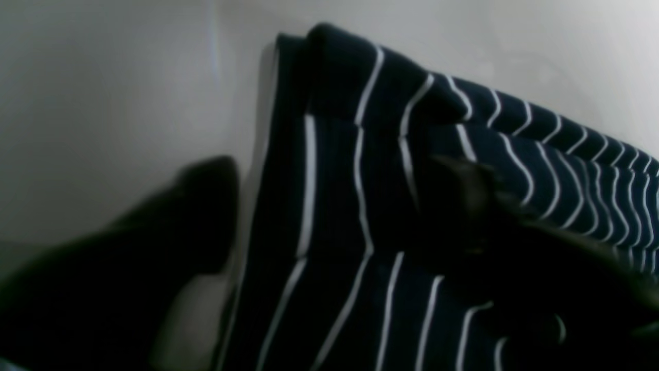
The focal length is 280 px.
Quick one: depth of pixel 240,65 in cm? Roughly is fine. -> about 11 centimetres
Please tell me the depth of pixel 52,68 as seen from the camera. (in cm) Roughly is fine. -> about 9 centimetres
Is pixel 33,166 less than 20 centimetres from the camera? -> yes
